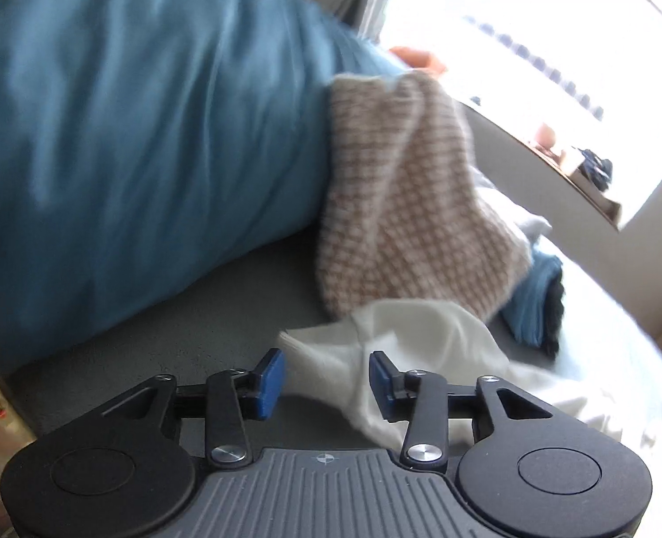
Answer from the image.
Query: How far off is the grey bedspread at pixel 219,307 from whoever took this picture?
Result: Seen from the camera, the grey bedspread at pixel 219,307 lies at a depth of 8.8 inches.
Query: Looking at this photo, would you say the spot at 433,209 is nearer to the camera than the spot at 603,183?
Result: yes
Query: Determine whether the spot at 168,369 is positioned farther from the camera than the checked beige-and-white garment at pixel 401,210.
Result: no
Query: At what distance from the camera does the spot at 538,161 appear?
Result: In this image, the depth of the spot at 538,161 is roughly 46.3 inches.
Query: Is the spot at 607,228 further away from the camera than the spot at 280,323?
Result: yes
